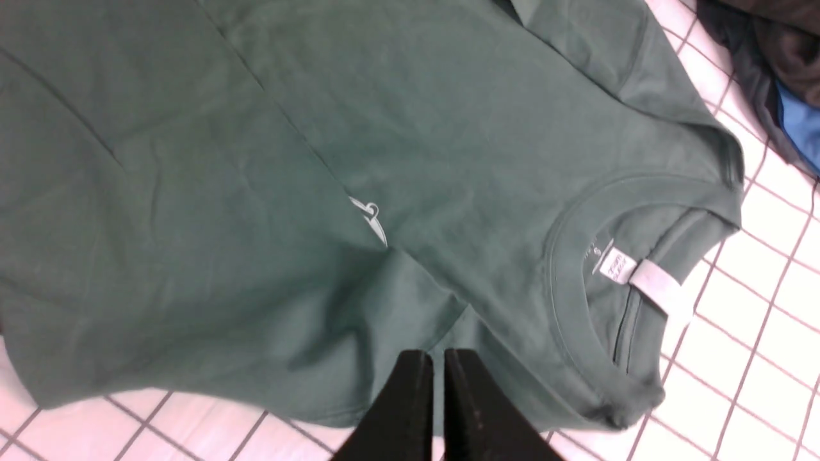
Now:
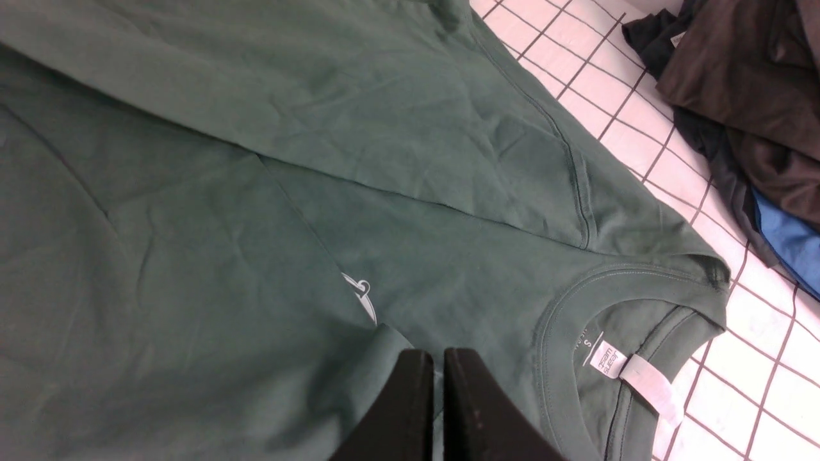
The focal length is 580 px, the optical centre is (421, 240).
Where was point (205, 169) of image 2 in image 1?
[205, 98]
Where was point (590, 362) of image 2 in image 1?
[600, 269]
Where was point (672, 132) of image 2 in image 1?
[694, 24]
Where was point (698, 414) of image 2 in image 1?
[708, 313]
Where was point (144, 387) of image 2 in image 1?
[170, 318]
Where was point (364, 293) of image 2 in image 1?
[373, 216]
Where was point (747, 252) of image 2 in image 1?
[766, 149]
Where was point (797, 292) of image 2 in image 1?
[816, 187]
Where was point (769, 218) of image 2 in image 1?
[793, 113]
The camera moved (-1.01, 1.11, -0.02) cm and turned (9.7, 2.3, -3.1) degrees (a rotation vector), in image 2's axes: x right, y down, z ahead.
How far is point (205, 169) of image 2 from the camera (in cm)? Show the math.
In image 1: (205, 98)
Lens distortion: small
Without the rotation = (205, 98) rotated by (-9.7, -2.3, 3.1) degrees = (190, 186)
Parallax in y = 186 - 169 = 17 px
Pixels from centre = 186 - 240 = -54 px
Depth = (focal length * move down - pixels from centre * move ahead) / parallax = (580 * 1.11 - (-54) * (-0.02)) / 17 = (643.8 - 1.08) / 17 = 642.72 / 17 = 37.8 cm
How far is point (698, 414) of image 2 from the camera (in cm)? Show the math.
In image 1: (708, 313)
Lens distortion: small
Without the rotation = (708, 313) rotated by (-9.7, -2.3, 3.1) degrees = (683, 429)
Parallax in x = 683 - 698 = -15 px
Pixels from centre = 683 - 421 = 262 px
Depth = (focal length * move right - pixels from centre * move ahead) / parallax = (580 * (-1.01) - 262 * (-0.02)) / (-15) = (-585.8 - (-5.24)) / (-15) = -580.56 / (-15) = 38.7 cm
